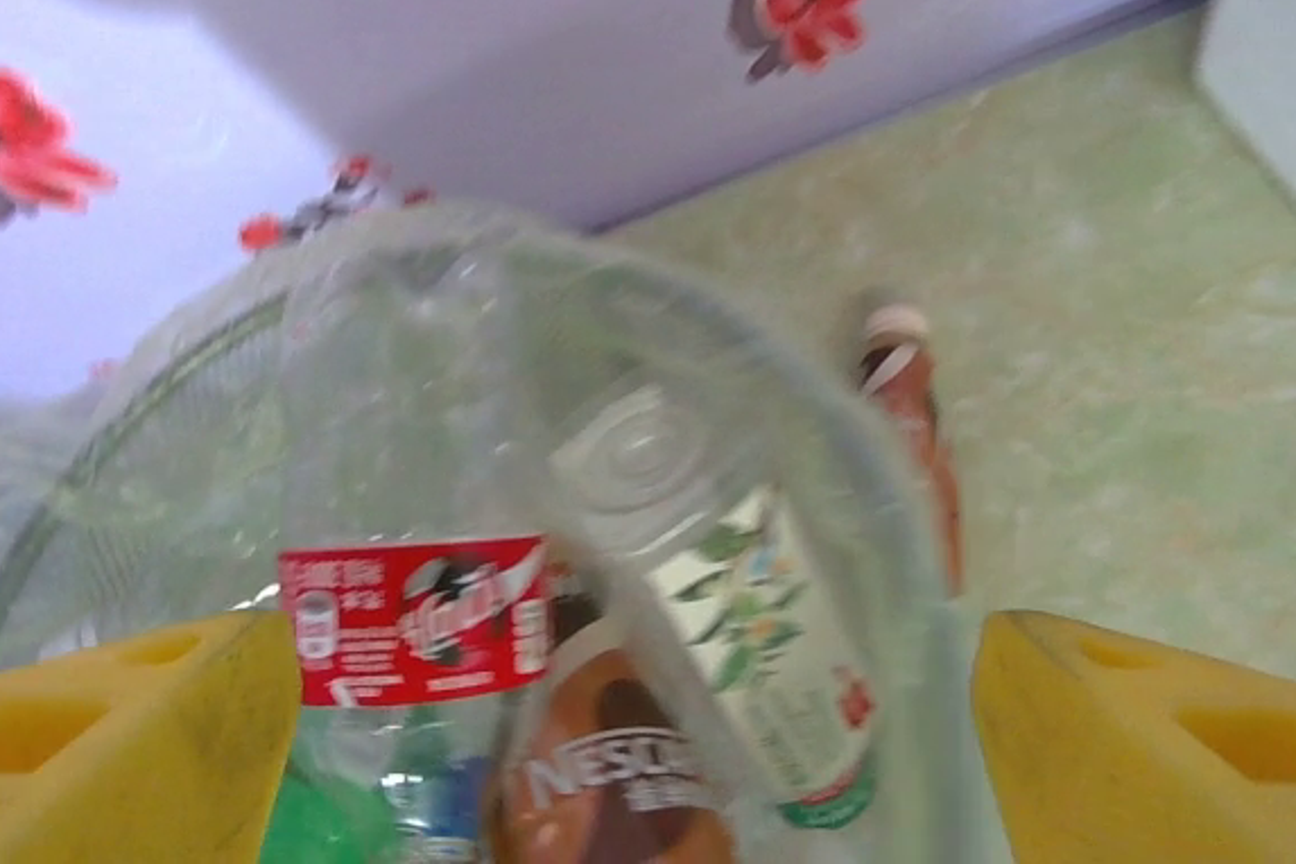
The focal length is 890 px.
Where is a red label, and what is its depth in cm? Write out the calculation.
Position in the image: (403, 625)
Edges: (410, 542), (422, 703)
Size in pixels = √((422 − 410)² + (703 − 542)²) = 161 px
True size ≈ 3.2 cm
Depth = focal length × true size ÷ size in pixels = 890 × 3.2 ÷ 161 = 17.7 cm
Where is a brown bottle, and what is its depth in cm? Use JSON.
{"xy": [605, 785], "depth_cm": 20.2}
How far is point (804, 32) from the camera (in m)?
0.507
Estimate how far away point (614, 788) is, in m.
0.201
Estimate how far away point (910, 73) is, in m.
0.560
